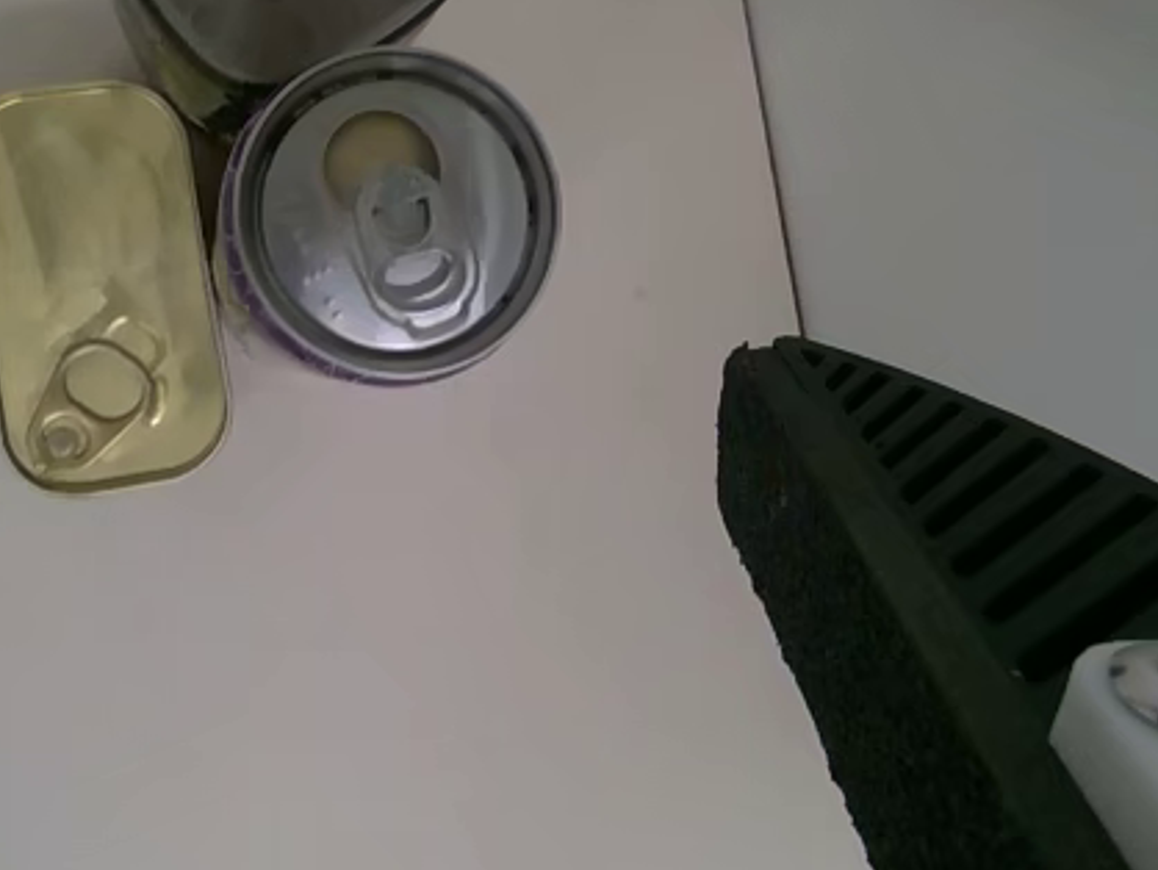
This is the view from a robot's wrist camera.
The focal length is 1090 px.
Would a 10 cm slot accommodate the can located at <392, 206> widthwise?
yes

